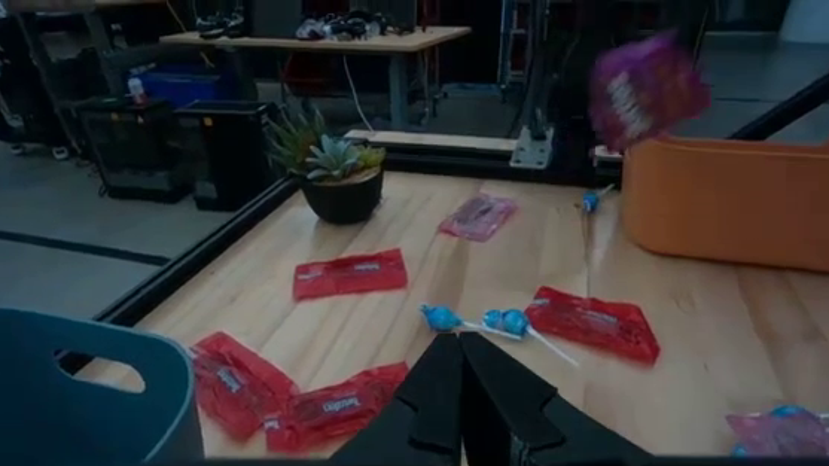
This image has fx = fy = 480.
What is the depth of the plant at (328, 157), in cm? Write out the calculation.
True size ≈ 5.2 cm
Edge pixels: (310, 156), (357, 160)
Apparent size = √((357 − 310)² + (160 − 156)²) = 47 px
Distance = focal length × true size / apparent size = 480 × 5.2 / 47 = 53.1 cm
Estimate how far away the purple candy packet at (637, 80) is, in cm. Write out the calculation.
True size ≈ 6.4 cm
Edge pixels: (621, 47), (662, 129)
Apparent size = √((662 − 621)² + (129 − 47)²) = 92 px
Distance = focal length × true size / apparent size = 480 × 6.4 / 92 = 33.4 cm
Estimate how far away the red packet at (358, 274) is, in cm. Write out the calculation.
True size ≈ 11.2 cm
Edge pixels: (293, 285), (405, 267)
Apparent size = √((405 − 293)² + (285 − 267)²) = 113 px
Distance = focal length × true size / apparent size = 480 × 11.2 / 113 = 47.6 cm
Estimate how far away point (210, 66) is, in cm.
314.6
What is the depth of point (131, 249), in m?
2.289
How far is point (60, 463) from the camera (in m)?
0.290
